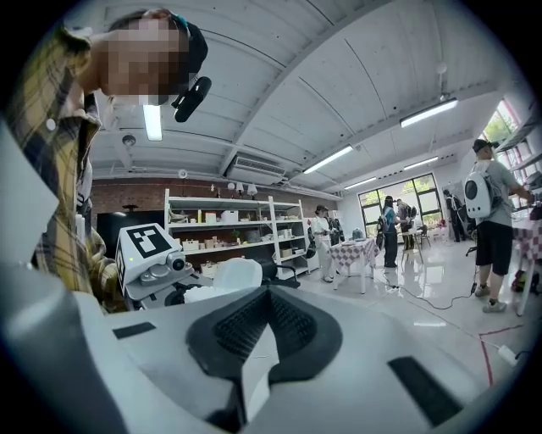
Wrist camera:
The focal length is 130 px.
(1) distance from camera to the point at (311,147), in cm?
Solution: 252.5 cm or so.
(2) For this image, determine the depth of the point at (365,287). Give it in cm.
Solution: About 175.0 cm from the camera.
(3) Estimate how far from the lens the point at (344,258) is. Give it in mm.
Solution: The depth is 1878 mm.
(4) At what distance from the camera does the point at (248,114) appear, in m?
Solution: I'd say 1.588 m.
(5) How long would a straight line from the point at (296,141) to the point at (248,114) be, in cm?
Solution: Roughly 112.8 cm.
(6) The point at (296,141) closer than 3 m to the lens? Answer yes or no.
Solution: yes
